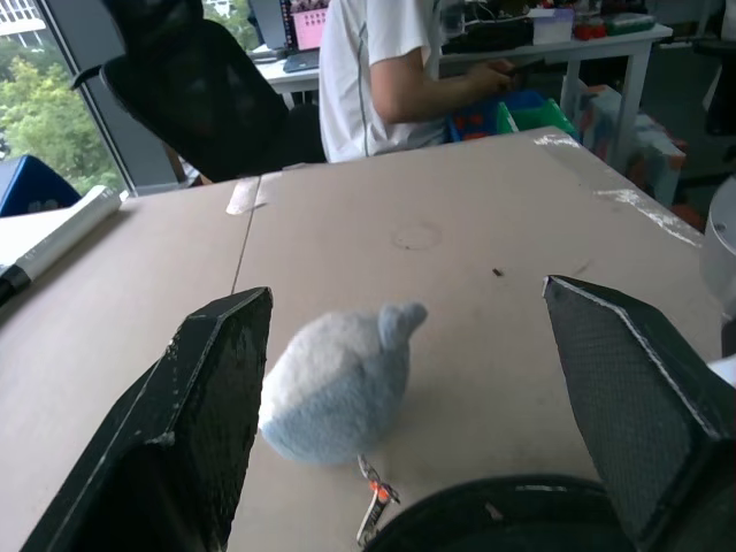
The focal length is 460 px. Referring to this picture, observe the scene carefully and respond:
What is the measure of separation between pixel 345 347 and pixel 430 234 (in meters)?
0.235

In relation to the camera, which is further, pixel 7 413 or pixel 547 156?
pixel 547 156

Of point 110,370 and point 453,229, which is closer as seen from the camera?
point 110,370

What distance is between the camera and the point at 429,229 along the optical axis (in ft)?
1.412

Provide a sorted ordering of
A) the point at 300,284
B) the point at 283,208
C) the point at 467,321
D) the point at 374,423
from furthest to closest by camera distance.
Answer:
the point at 283,208 → the point at 300,284 → the point at 467,321 → the point at 374,423

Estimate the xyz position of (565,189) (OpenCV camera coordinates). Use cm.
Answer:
(19.7, -9.3, 45.4)

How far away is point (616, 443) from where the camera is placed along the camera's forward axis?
7.1 cm

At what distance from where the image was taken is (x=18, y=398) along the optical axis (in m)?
0.329

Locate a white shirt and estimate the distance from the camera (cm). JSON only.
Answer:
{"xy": [347, 81], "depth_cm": 87.4}

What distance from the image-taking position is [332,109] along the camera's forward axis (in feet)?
2.959

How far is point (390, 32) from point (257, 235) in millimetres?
549

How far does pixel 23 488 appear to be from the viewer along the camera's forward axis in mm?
263

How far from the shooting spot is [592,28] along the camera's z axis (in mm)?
1036

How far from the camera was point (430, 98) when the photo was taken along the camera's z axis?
33.69 inches

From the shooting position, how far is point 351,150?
0.911m

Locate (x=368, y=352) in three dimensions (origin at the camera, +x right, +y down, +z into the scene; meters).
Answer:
(-0.001, 0.033, 0.209)

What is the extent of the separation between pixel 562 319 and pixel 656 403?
32 mm

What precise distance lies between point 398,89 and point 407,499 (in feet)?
2.563
